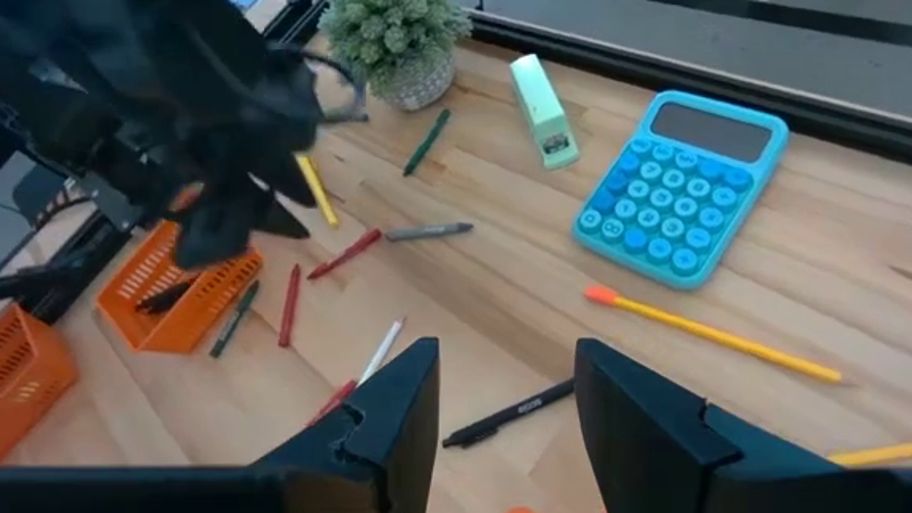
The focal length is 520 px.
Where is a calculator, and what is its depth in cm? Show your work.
Pixel: (683, 187)
Opposite edges: (630, 268), (730, 105)
Size in the image = √((730 - 630)² + (268 - 105)²) = 191 px
Actual size ≈ 15.7 cm
Depth = focal length · actual size / size in the image = 520 · 15.7 / 191 = 42.7 cm
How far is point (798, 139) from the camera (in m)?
0.41
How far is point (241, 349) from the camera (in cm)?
50.9
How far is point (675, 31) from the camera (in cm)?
160.5
